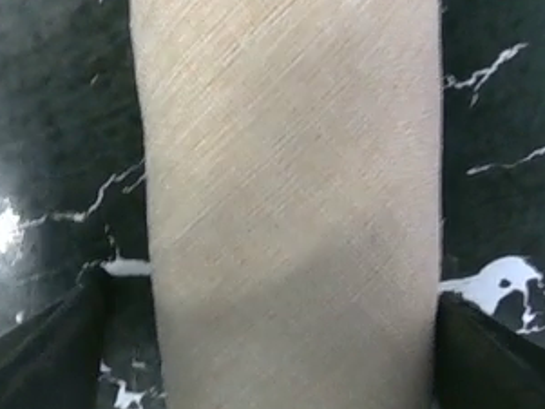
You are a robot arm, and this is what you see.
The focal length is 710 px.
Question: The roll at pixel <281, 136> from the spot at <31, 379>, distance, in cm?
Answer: 5.4cm

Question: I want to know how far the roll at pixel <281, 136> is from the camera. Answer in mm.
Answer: 116mm

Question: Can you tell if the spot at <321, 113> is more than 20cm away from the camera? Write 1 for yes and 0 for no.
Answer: 0

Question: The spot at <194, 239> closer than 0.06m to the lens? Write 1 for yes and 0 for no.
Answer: 0

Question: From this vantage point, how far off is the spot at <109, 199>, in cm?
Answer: 14.8cm

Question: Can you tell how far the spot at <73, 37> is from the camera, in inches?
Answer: 5.5in

